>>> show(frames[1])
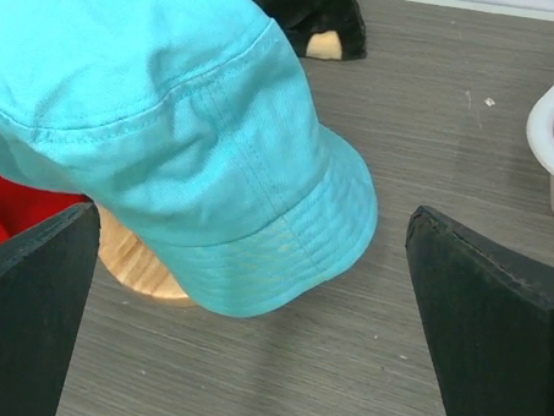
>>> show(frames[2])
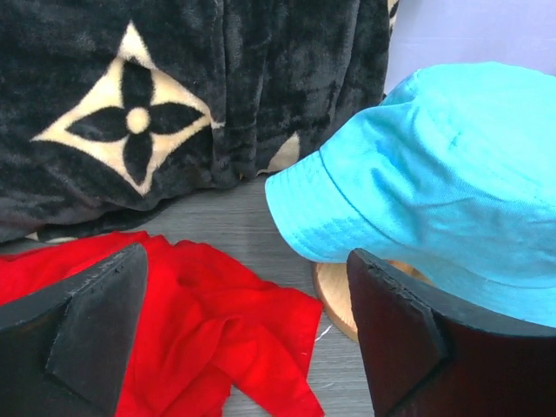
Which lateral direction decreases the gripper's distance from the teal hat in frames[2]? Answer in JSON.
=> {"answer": "right"}
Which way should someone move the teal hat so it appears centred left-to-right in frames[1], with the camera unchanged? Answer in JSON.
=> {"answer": "right"}
